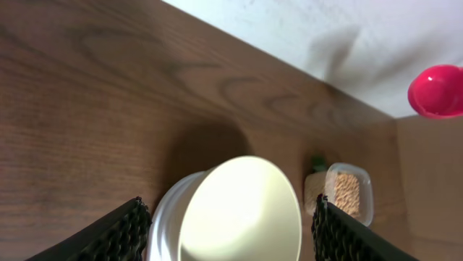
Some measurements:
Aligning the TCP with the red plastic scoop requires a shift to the right.
